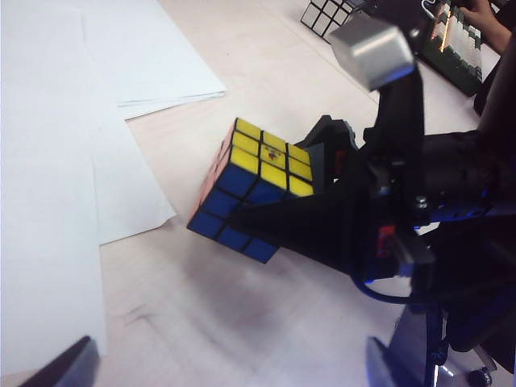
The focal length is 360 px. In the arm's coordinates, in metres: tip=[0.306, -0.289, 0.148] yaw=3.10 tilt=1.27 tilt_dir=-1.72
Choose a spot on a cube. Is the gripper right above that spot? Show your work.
Cube: pixel (241, 181)
Spot straight below the gripper: below the image
Offset right in the image ≈ 0.012 m
Offset up in the image ≈ 0.107 m
Image right, in the arm's axes = (cos(yaw), sin(yaw)) = (cos(3.10), sin(3.10)) = (-0.999, 0.042)
Image up, in the arm's axes = (-sin(yaw), cos(yaw)) = (-0.042, -0.999)
Move = offset right × image right + offset up × image up = 0.012 × (-0.999, 0.042) + 0.107 × (-0.042, -0.999) = (-0.016, -0.106) m
Target = tip + move = (0.306, -0.289) + (-0.016, -0.106) = (0.290, -0.395) m
Length of the move = √((-0.016)² + (-0.106)²) = 0.107 m
Lined up (within 0.02 m)? 0.107 ≥ 0.02, so no
